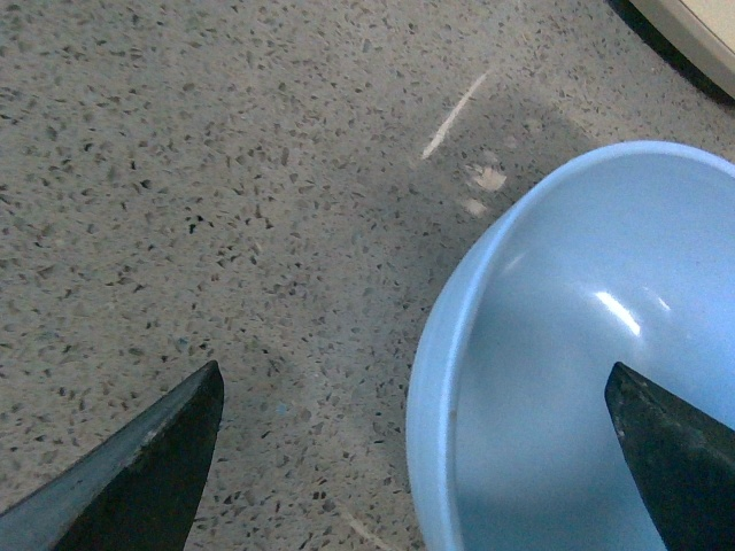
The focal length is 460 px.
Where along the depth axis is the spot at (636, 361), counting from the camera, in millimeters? 152mm
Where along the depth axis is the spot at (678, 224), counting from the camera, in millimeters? 127mm
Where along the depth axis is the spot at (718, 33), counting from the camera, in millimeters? 173mm
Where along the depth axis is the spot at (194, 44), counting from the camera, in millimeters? 130mm
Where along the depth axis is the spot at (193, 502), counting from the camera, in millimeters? 87mm
